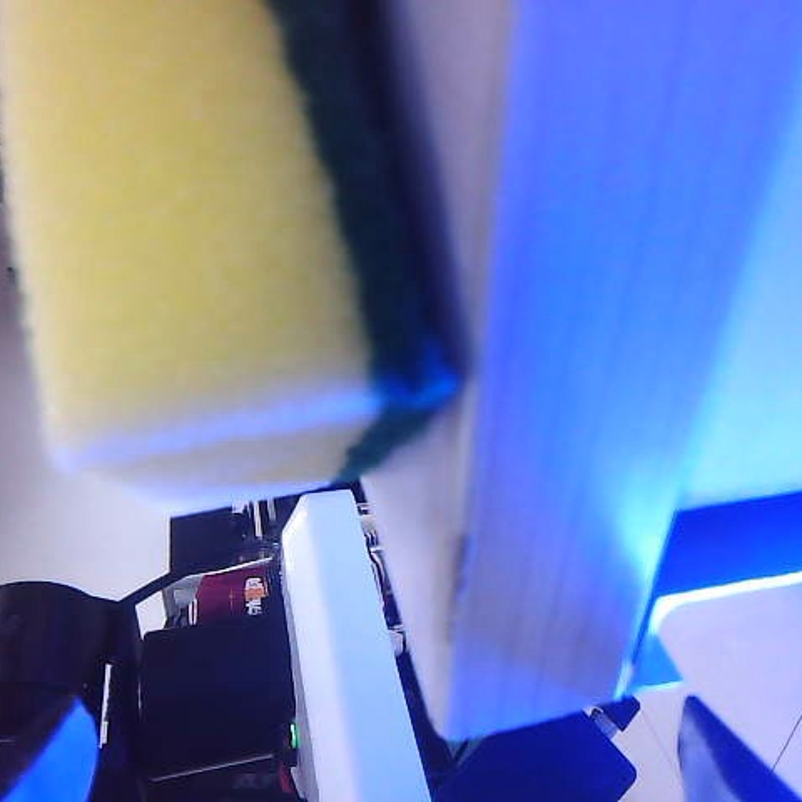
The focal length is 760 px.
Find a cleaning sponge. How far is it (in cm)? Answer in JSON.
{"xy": [186, 251], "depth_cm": 6.1}
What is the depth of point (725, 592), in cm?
9.9
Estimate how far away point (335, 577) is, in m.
0.289
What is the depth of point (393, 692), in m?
0.255
